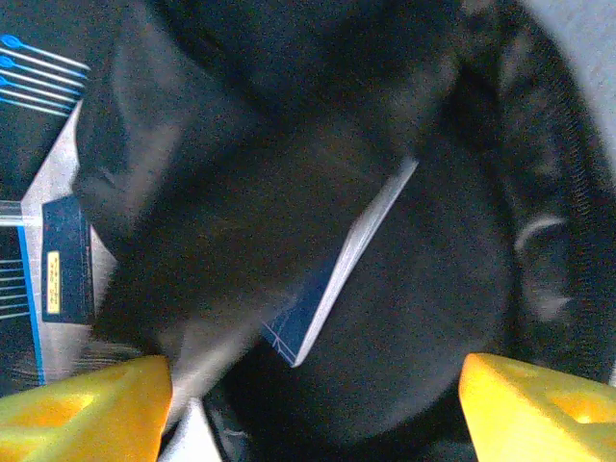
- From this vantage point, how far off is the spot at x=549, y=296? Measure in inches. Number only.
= 6.7
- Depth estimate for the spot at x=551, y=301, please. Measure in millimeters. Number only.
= 170
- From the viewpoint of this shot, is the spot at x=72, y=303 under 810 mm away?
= yes
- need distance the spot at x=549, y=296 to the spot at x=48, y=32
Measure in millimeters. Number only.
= 586
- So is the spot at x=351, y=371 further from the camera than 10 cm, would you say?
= yes
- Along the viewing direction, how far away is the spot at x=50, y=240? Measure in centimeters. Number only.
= 57.4
